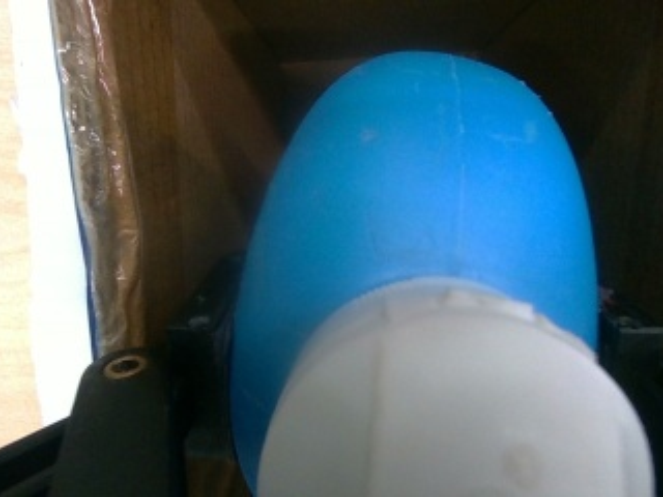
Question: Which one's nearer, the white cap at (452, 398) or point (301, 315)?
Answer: The white cap at (452, 398).

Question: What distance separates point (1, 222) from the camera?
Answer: 25.2 centimetres.

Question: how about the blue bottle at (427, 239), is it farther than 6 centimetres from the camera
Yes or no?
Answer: Yes.

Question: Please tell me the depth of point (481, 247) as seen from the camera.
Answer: 7.7 centimetres.

